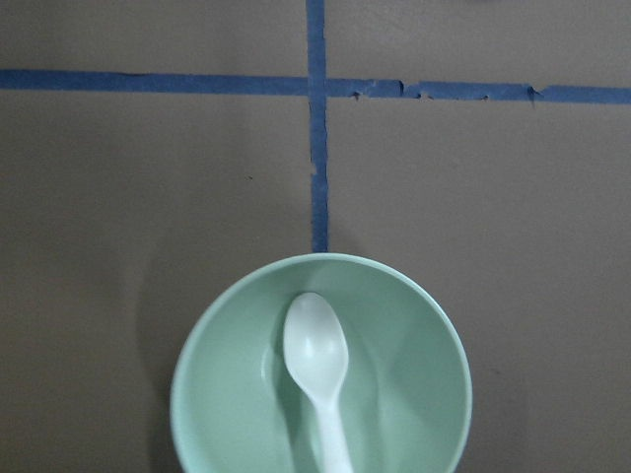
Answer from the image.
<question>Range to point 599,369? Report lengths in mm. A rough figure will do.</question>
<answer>I'd estimate 285 mm.</answer>
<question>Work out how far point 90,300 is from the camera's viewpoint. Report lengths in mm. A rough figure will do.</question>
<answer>239 mm or so.</answer>
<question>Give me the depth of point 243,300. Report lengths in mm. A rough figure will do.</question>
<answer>Approximately 210 mm.</answer>
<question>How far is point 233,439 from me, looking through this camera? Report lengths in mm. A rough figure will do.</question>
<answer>I'd estimate 232 mm.</answer>
